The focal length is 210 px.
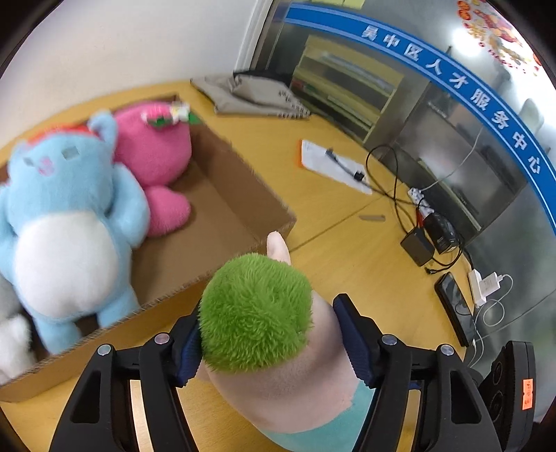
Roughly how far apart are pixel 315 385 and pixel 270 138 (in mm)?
470

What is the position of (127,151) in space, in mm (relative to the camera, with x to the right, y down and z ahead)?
(-160, -94, 178)

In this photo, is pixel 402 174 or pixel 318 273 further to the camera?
pixel 402 174

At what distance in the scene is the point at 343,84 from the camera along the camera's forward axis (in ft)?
1.853

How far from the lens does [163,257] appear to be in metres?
0.214

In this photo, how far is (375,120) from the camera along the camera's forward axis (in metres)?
0.555

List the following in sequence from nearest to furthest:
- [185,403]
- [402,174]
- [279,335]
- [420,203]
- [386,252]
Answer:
[279,335] → [185,403] → [386,252] → [420,203] → [402,174]

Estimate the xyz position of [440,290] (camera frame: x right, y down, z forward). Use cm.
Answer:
(31.8, 10.1, 30.8)

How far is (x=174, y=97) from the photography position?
293mm

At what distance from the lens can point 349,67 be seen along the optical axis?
515 millimetres

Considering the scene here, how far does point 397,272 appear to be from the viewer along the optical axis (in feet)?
1.030

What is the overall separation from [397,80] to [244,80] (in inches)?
17.84

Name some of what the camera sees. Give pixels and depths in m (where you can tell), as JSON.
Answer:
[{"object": "phone", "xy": [455, 309]}, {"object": "power adapter", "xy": [416, 243], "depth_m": 0.331}, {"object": "folded grey cloth", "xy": [258, 94], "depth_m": 0.511}, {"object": "pen", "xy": [371, 218], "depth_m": 0.377}, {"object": "open cardboard box", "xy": [239, 188], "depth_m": 0.248}, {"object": "pink plush", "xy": [153, 156], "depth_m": 0.197}]

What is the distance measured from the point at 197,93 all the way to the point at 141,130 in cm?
50.4

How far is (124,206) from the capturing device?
0.156 metres

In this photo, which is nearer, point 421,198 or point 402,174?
point 421,198

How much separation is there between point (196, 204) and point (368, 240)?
276 millimetres

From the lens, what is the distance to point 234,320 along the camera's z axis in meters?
0.080
